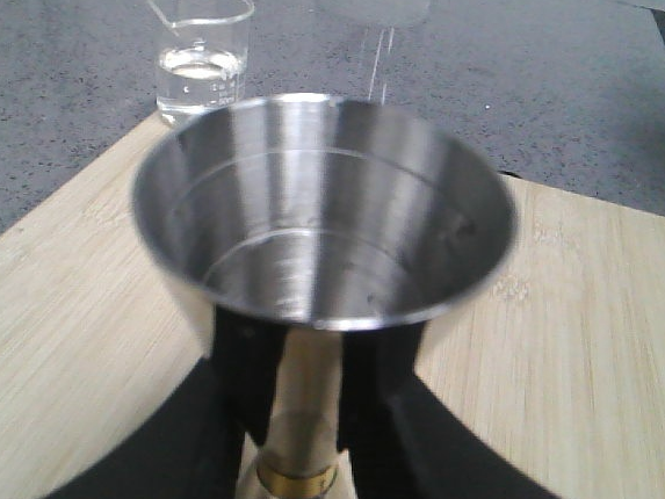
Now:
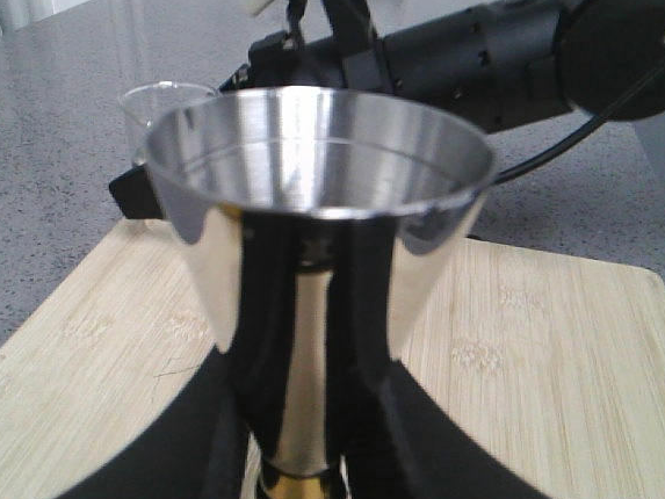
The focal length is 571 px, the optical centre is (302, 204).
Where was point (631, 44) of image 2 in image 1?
out of view
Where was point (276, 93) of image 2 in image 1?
moved
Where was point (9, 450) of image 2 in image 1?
[22, 317]
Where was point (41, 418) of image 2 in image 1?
[55, 290]
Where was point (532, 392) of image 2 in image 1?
[560, 326]
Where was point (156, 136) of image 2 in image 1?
moved
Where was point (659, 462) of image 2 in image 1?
out of view
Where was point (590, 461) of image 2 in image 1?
[615, 397]
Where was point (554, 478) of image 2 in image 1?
[577, 409]
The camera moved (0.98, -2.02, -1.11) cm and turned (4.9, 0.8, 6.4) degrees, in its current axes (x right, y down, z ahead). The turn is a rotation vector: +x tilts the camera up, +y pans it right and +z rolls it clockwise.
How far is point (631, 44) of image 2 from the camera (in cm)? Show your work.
Same point in image 1: out of view, so can't triangulate
Depth ≈ 21.8 cm
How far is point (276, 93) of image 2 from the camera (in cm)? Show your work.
Same point in image 1: it moved, so can't triangulate
Depth ≈ 10.0 cm
